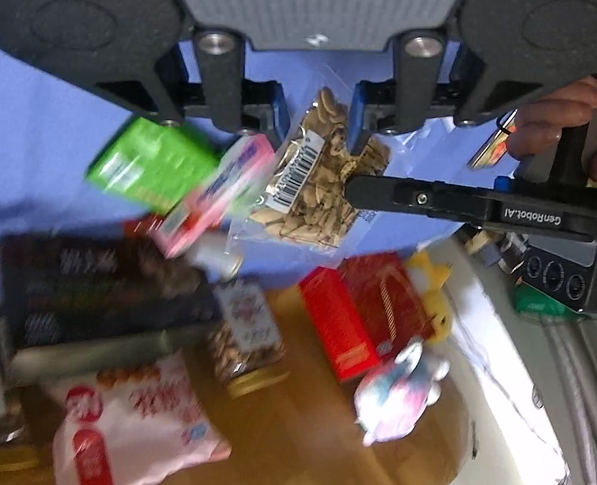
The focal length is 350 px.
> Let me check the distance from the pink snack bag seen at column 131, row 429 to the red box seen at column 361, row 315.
roughly 379 millimetres
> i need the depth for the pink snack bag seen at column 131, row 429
I'd estimate 315 millimetres.
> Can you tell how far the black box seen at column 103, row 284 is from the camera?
It's roughly 241 millimetres from the lens.
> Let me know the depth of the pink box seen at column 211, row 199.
The camera is 231 millimetres from the pink box seen at column 211, row 199.
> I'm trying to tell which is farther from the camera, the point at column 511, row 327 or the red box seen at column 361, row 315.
The point at column 511, row 327 lies farther out.
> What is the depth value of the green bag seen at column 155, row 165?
I'd say 195 millimetres.
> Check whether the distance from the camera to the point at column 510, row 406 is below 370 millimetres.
No
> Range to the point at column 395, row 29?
Roughly 48 millimetres.
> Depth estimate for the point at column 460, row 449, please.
Depth: 652 millimetres.
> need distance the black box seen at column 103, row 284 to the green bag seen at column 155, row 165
That's roughly 112 millimetres.
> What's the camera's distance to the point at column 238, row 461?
Close to 421 millimetres.
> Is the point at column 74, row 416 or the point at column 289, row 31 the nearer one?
The point at column 289, row 31.
